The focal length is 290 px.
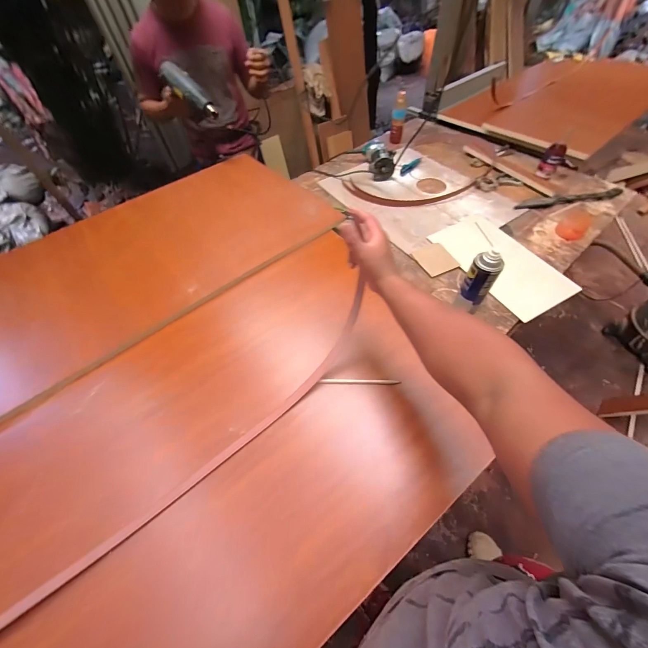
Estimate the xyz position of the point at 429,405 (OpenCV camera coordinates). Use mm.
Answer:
(211, 163, 572)

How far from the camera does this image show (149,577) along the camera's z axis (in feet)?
1.447

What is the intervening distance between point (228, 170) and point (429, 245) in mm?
794

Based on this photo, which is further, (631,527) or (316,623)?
(316,623)

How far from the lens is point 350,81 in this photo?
1.971m

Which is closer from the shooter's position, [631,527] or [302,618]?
[631,527]

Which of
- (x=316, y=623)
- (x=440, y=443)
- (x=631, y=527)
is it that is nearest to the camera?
(x=631, y=527)

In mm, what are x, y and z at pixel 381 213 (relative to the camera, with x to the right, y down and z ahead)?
(205, -396, 1031)

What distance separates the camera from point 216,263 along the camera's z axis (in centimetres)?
78.8

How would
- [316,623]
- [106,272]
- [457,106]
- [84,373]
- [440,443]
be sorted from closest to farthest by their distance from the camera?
[316,623], [440,443], [84,373], [106,272], [457,106]

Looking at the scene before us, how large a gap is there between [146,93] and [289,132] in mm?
1094

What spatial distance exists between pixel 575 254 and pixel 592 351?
3.317 feet

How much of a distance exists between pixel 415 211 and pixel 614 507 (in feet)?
3.256

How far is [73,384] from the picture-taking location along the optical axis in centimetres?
64.1

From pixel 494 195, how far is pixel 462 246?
350mm

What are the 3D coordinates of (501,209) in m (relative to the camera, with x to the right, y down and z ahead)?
(0.607, -0.390, 0.983)

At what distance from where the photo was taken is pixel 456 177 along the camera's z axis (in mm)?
1116

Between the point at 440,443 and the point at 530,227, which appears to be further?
the point at 530,227

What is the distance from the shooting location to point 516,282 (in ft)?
2.930

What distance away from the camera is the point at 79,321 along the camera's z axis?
72.7cm

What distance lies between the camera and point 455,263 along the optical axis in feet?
2.766

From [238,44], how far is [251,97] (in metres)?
0.227

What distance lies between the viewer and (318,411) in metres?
0.579
